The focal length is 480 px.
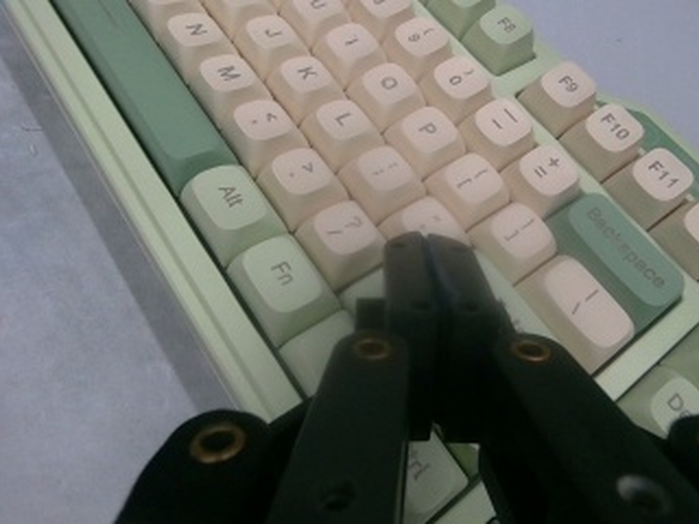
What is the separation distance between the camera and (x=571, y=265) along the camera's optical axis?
0.114 metres

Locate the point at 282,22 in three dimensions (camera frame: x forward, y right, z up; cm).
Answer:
(14.3, -2.0, 7.1)

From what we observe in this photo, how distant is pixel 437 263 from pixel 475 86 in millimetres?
72

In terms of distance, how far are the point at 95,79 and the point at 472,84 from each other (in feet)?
0.346

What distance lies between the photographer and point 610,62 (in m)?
0.210

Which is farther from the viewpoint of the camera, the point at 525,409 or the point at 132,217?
the point at 132,217

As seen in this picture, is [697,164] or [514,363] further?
[697,164]

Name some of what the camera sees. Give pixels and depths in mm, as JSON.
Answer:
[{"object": "keys", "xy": [403, 164], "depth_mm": 124}]

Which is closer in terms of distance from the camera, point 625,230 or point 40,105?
point 625,230

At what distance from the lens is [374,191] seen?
0.120m

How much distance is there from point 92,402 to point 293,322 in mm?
54

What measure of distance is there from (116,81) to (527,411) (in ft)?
0.418

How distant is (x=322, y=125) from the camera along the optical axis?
0.127 m

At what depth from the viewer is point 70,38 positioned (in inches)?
5.52

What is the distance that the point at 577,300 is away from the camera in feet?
0.362

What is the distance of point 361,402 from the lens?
0.203 feet

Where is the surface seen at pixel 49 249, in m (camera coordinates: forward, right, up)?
(0.132, -0.080, 0.003)

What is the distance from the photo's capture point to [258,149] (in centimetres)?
12.2
